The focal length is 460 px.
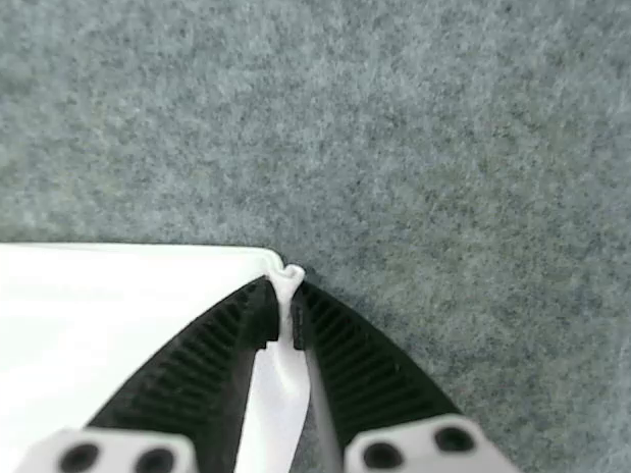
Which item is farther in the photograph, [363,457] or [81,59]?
[81,59]

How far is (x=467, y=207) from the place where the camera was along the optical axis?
0.127 m

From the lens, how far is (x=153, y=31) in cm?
10.7

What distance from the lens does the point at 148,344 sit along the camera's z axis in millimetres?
119

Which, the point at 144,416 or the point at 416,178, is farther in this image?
the point at 416,178

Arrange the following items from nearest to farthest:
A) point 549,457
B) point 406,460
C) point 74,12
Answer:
1. point 406,460
2. point 74,12
3. point 549,457

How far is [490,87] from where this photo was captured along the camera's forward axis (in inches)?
4.70

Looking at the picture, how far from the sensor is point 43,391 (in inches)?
4.68

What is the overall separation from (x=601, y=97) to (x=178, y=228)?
0.117m

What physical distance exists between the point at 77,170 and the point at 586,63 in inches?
5.18

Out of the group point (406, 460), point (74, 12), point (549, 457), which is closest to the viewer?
point (406, 460)

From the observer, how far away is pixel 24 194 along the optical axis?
112mm

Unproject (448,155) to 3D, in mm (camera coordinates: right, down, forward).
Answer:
(35, -21, 122)

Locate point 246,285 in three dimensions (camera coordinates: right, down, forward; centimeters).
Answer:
(-1.8, 1.3, 11.8)

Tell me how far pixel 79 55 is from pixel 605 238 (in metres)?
0.146

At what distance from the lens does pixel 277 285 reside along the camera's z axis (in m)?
0.122

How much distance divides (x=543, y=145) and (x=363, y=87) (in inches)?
2.03

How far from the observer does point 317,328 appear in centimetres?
10.9

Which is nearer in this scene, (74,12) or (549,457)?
(74,12)

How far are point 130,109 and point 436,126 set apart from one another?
7.6 cm

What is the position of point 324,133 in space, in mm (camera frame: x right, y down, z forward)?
(2, -26, 117)

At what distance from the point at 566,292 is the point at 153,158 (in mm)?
121

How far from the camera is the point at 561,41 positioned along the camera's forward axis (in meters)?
0.118
